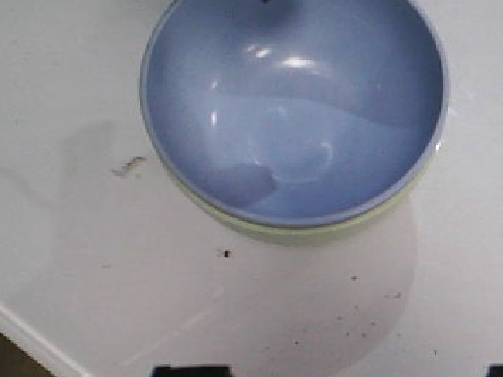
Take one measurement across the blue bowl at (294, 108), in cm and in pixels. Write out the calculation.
Real size ~ 13.4 cm
Edges: (145, 119), (446, 69)
Apparent size = sqrt((446 - 145)**2 + (119 - 69)**2) = 305 px
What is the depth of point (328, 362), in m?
0.327
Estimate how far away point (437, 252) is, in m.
0.352
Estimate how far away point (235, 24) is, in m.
0.341
